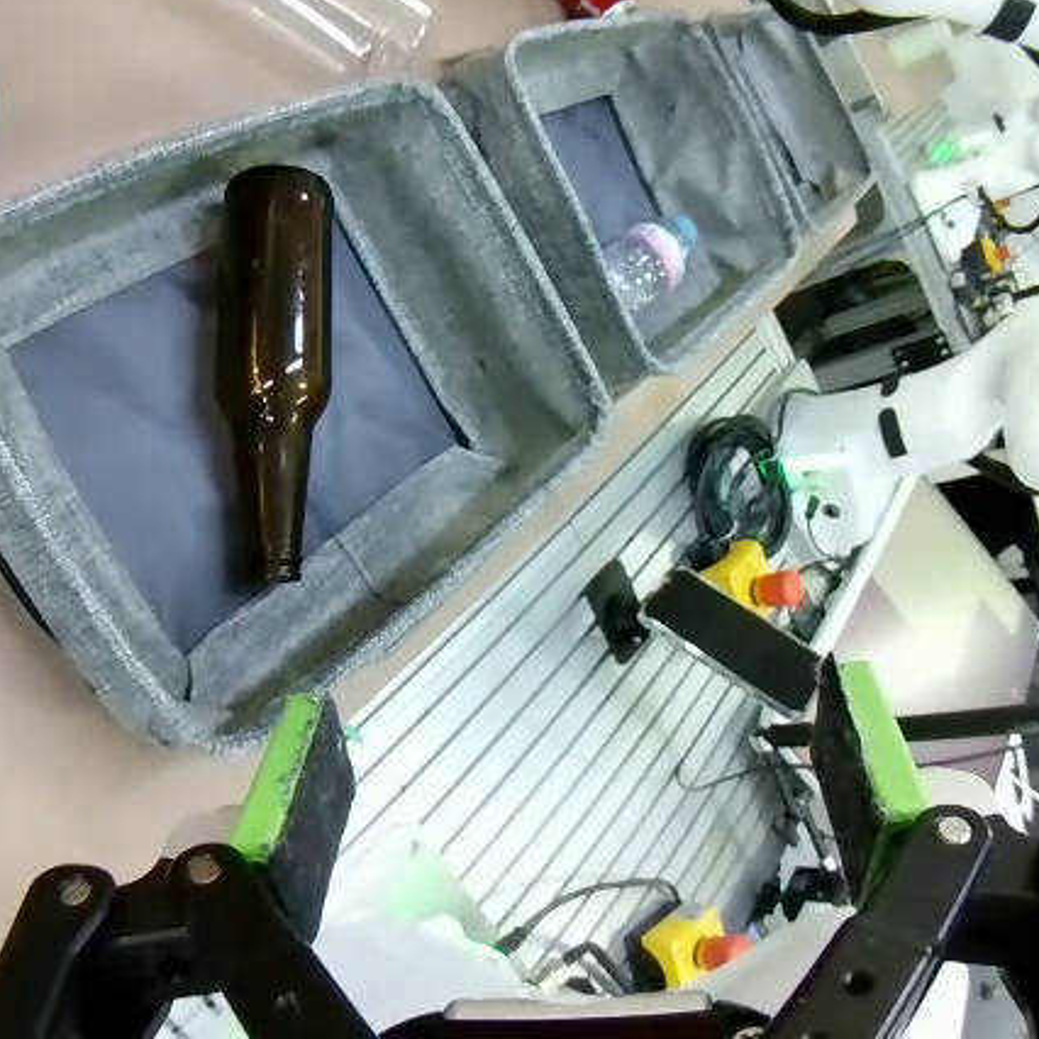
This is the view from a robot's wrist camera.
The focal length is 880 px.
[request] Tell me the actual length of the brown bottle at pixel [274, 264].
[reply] I'd guess 19.6 cm.
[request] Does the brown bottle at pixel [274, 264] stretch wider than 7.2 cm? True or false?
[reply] false
